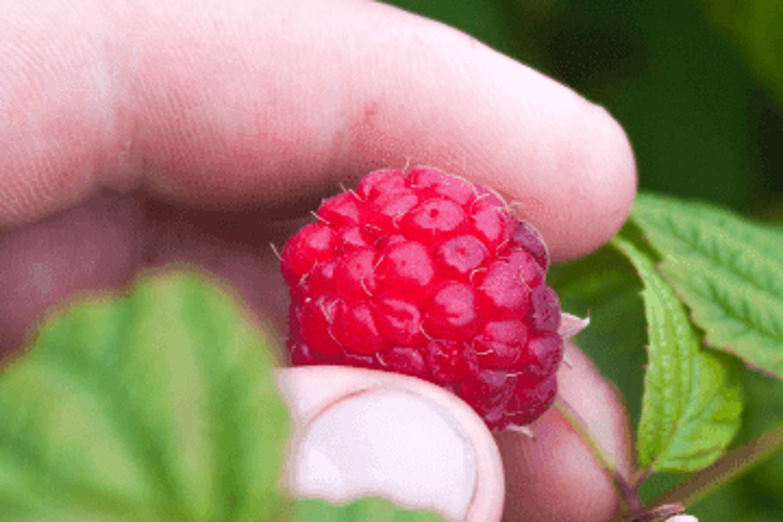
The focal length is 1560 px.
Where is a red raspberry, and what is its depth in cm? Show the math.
Position in the image: (429, 292)
Endpoints: (303, 229), (560, 357)
Size in pixels = sqrt((560 - 303)^2 + (357 - 229)^2) = 287 px
Actual size ≈ 2.1 cm
Distance = focal length * actual size / size in pixels = 1560 * 2.1 / 287 = 11.4 cm
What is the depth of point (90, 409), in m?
0.078
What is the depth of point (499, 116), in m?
0.137
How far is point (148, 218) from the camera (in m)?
0.148
